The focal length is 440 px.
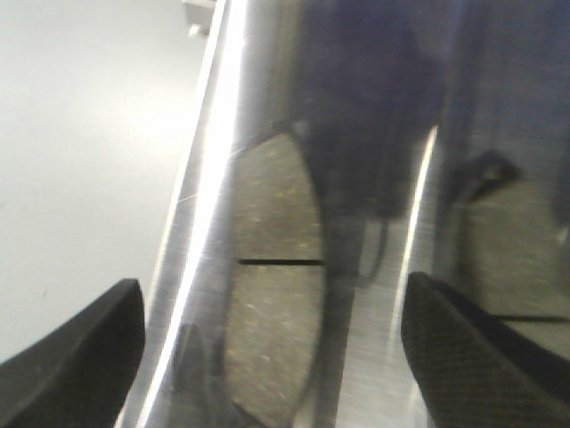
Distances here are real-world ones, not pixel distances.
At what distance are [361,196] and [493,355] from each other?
11.5 cm

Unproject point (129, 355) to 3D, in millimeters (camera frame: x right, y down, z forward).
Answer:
(-31, 34, 95)

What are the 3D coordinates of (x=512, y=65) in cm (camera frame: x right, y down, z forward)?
(10.9, -6.0, 20.4)

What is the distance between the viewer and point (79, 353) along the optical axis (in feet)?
0.26

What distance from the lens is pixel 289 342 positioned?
6.40 inches

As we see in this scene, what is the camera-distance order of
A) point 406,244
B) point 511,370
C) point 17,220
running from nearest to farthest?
point 511,370, point 406,244, point 17,220

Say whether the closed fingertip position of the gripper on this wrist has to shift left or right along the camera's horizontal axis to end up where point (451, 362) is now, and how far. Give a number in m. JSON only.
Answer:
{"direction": "right", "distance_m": 0.034}

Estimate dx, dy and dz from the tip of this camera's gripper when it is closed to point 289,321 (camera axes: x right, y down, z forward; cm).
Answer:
(0.5, 1.6, 4.1)

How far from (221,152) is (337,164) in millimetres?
52

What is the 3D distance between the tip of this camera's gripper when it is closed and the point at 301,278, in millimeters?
44

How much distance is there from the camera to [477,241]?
15.9cm

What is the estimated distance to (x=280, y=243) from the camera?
0.17 meters

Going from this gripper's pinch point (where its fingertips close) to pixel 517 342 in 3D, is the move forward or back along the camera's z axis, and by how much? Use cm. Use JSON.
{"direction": "back", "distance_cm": 3.3}

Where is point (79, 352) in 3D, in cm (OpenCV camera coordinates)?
(-3.5, 2.8, 7.9)

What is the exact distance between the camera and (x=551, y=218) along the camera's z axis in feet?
0.53

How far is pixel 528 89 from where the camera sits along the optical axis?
20.3cm

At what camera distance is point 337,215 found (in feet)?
0.61

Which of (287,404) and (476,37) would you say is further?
(476,37)

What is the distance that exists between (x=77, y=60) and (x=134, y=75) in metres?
0.13

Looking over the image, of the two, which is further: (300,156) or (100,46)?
(100,46)

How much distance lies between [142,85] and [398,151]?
0.82 meters

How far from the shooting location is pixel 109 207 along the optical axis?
917 millimetres

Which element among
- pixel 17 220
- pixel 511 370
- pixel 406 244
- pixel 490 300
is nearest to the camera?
pixel 511 370

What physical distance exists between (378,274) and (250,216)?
0.06 metres

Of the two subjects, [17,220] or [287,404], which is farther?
[17,220]

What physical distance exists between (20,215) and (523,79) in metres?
0.94

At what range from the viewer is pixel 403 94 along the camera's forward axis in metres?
0.20
